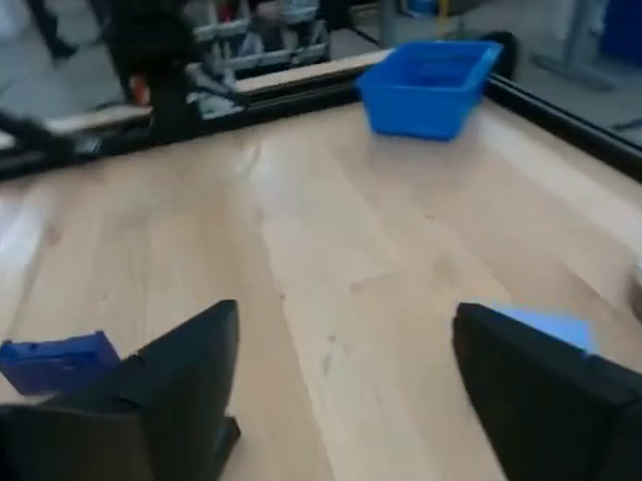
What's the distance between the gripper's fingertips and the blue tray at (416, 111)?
36.8 cm
